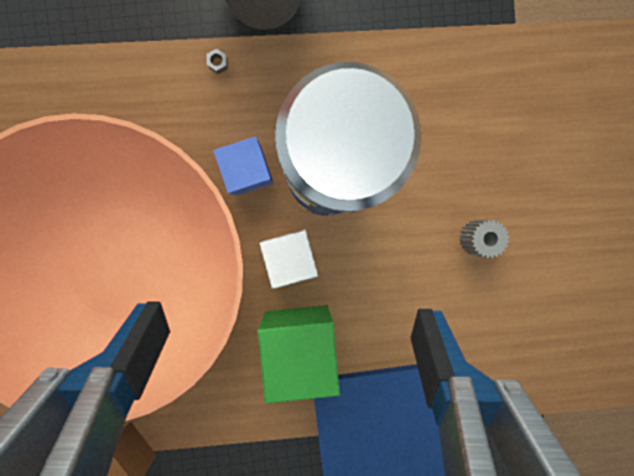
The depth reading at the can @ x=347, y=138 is 122 millimetres.
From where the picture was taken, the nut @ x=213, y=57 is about 246 millimetres away.
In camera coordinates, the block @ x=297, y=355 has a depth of 214 millimetres.
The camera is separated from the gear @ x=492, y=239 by 250 millimetres.
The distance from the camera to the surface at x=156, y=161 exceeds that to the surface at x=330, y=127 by 102 millimetres.
